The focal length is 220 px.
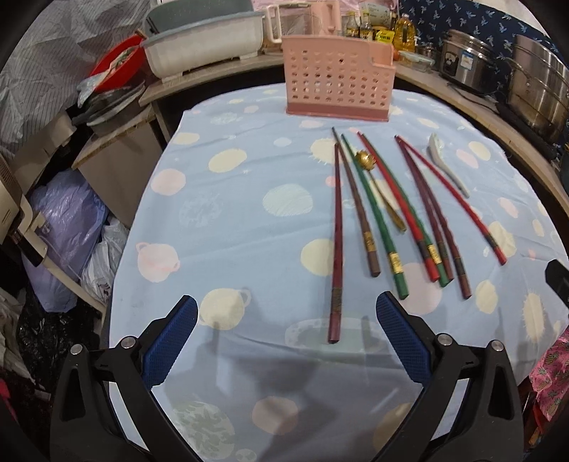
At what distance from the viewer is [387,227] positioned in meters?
0.185

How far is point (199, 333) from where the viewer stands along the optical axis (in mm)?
140

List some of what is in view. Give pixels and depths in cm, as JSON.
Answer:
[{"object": "white ceramic spoon", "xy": [437, 150], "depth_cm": 23.8}, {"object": "gold spoon", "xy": [366, 160], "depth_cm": 23.8}, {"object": "blue tablecloth", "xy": [231, 220], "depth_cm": 20.4}, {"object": "pink perforated utensil holder", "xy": [338, 78], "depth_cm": 27.8}]

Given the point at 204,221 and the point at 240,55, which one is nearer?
the point at 204,221

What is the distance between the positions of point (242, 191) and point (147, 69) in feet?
2.600

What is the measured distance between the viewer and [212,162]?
267mm

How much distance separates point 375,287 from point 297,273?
2.43 inches

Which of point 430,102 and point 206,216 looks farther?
point 430,102

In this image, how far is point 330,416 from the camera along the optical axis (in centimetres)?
10.0

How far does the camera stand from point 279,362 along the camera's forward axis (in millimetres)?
126

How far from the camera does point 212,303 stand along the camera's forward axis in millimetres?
155

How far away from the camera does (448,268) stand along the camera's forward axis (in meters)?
0.149

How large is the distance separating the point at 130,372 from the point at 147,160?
2.490ft

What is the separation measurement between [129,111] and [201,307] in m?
0.756

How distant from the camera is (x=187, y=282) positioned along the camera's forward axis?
16.7cm

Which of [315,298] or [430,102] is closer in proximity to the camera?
[315,298]

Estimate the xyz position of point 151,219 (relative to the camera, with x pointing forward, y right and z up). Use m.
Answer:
(0.204, -0.143, 0.012)

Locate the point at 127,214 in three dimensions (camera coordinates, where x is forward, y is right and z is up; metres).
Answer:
(0.722, -0.642, 0.068)
